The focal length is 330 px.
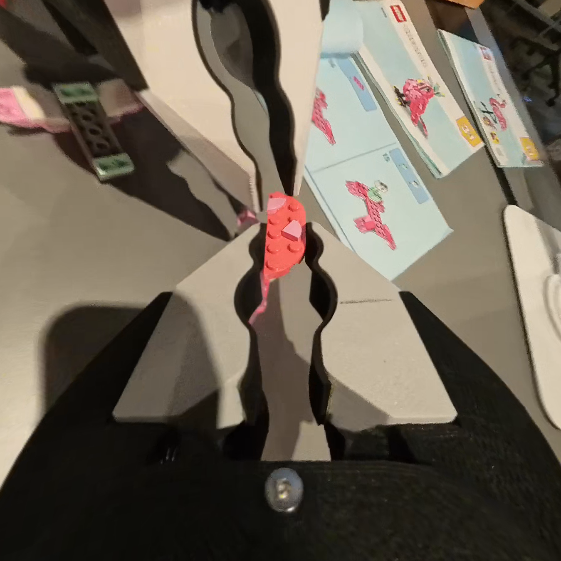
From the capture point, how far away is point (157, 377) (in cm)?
7.4

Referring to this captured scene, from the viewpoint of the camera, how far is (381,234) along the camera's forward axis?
25.2cm

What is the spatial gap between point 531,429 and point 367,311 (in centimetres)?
4.0

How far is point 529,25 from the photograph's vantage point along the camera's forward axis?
3065 mm

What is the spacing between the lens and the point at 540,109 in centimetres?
271.7

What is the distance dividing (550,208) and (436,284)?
11.34 inches

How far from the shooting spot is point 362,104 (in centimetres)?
28.1

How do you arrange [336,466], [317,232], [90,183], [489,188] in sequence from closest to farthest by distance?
[336,466]
[317,232]
[90,183]
[489,188]

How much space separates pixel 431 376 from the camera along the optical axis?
0.237 ft

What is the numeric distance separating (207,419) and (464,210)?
1.084 feet

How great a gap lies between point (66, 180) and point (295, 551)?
17.3cm

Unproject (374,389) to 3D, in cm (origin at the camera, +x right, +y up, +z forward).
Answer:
(2.0, -2.2, 7.0)

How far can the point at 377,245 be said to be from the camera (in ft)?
0.809

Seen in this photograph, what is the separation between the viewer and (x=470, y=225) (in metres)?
0.316

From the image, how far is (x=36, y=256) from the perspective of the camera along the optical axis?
0.476ft

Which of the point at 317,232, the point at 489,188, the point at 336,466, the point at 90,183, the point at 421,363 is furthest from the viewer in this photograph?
the point at 489,188

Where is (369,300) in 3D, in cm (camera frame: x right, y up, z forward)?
(2.5, -0.5, 9.2)

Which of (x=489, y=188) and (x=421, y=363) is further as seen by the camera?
(x=489, y=188)

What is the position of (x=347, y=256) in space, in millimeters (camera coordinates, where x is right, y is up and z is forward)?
(22, 8, 110)

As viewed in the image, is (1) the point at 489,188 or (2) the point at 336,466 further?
(1) the point at 489,188

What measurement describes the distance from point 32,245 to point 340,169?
0.197 meters

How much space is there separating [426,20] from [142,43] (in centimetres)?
46.7
